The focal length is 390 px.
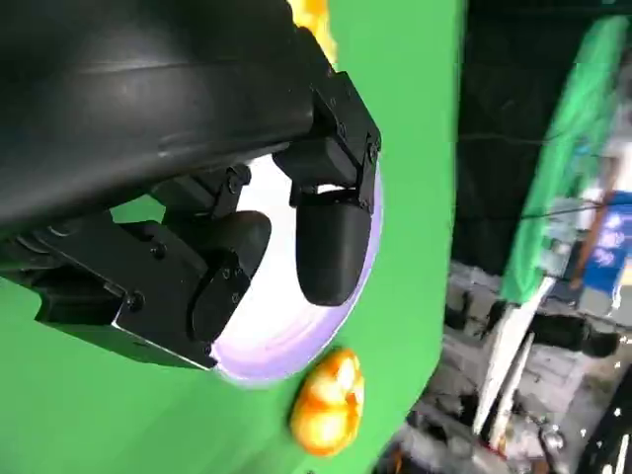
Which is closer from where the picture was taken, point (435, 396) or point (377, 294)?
point (377, 294)

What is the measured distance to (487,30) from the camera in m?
0.722

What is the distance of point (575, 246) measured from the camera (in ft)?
3.099

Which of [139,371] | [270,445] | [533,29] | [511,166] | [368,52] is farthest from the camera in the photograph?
[511,166]

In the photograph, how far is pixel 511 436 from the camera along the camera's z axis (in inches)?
98.88

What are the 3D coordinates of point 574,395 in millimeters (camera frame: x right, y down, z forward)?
(3800, 2370, 5778)

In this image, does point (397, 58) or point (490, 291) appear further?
point (490, 291)

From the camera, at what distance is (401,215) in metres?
0.458

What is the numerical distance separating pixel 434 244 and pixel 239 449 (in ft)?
1.243

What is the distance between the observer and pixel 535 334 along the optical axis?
2.683m

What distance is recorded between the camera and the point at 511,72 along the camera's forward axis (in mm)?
730

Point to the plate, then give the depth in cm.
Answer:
(282, 332), 33.0 cm

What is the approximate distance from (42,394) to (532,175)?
867mm

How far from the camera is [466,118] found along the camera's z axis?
82.8 centimetres

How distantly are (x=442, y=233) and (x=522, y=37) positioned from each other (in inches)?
16.22

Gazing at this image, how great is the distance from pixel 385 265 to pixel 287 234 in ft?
0.636

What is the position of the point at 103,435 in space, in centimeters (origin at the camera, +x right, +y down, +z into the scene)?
(-12.6, 11.5, 22.3)

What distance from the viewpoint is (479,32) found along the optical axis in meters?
0.732
